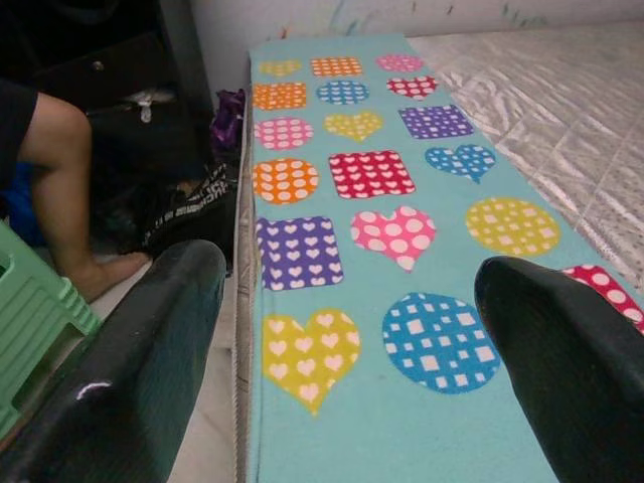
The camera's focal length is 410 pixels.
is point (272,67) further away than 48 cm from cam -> Yes
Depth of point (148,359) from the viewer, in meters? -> ~0.060 m
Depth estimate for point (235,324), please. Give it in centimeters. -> ~54.6 cm
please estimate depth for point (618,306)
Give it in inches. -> ~19.2 in
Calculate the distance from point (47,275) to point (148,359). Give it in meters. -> ~0.947 m
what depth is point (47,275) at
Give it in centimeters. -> ~83.2 cm
